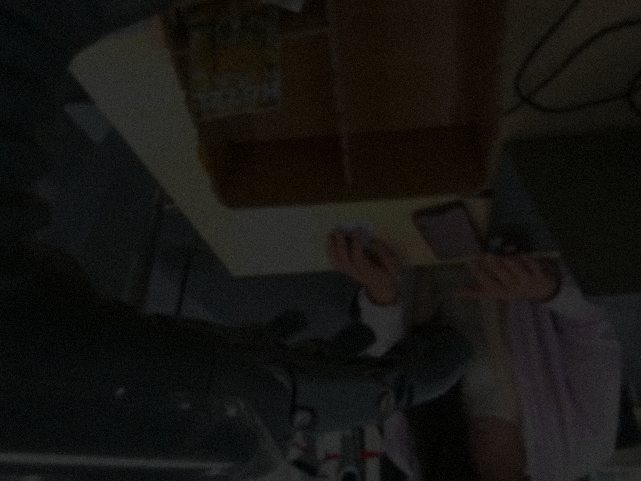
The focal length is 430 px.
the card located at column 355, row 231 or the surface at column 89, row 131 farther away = surface at column 89, row 131
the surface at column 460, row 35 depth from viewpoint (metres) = 0.285
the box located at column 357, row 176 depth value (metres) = 0.318
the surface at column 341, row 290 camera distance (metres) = 2.791
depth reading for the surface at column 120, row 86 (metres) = 0.404
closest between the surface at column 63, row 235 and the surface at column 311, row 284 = surface at column 63, row 235
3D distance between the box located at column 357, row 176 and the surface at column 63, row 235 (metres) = 1.156
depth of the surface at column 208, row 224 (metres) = 0.614
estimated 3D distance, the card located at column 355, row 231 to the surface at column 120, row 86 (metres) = 0.344
